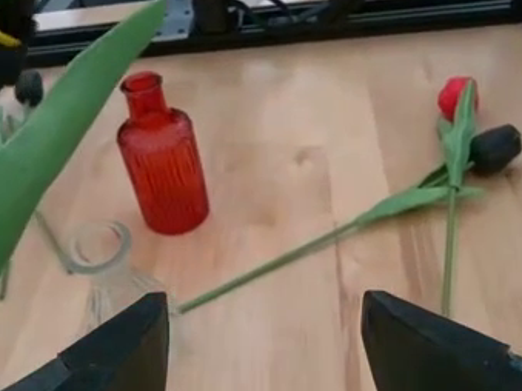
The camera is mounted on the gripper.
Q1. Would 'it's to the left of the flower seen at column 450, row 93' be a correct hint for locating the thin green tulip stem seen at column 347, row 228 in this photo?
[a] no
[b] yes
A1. [b]

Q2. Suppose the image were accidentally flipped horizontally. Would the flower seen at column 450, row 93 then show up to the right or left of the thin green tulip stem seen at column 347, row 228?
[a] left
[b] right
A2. [a]

